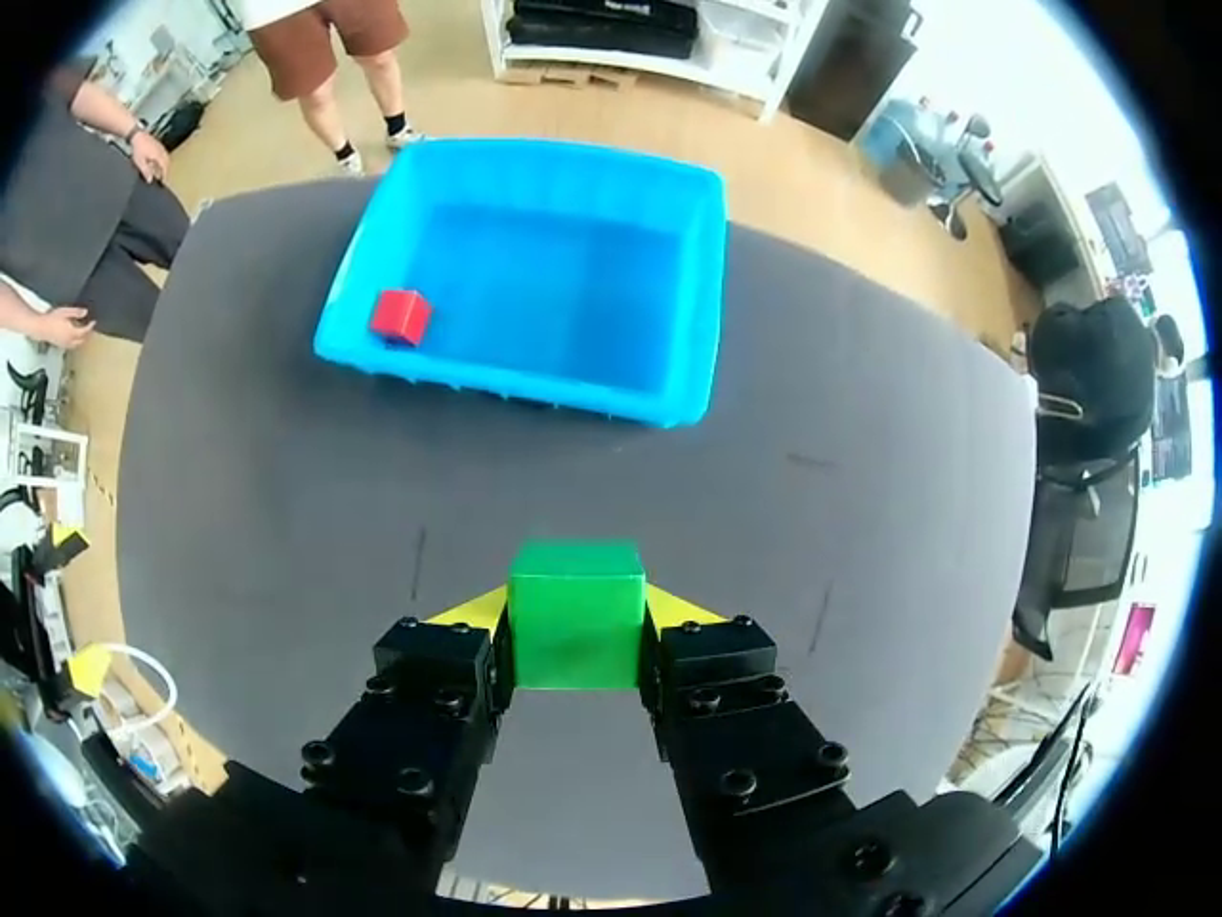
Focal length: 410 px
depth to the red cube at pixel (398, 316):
23 cm
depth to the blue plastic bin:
27 cm
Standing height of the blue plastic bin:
7 cm
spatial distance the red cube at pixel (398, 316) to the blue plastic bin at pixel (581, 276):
13 cm
